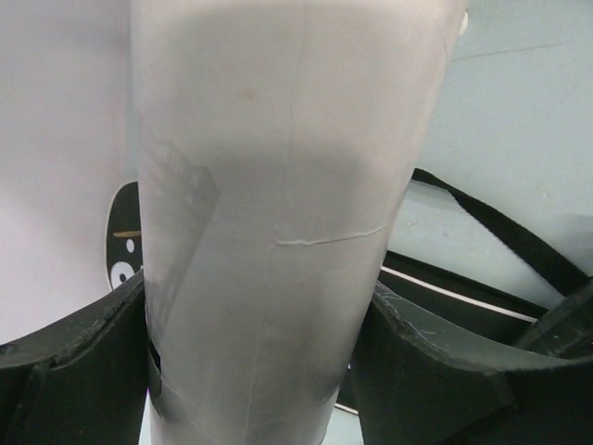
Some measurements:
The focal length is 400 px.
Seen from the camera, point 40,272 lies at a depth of 59cm.
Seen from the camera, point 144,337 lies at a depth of 11cm.
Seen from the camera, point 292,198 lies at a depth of 7cm.
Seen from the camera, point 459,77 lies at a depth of 32cm.
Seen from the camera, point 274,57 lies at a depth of 6cm.
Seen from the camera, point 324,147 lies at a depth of 7cm.
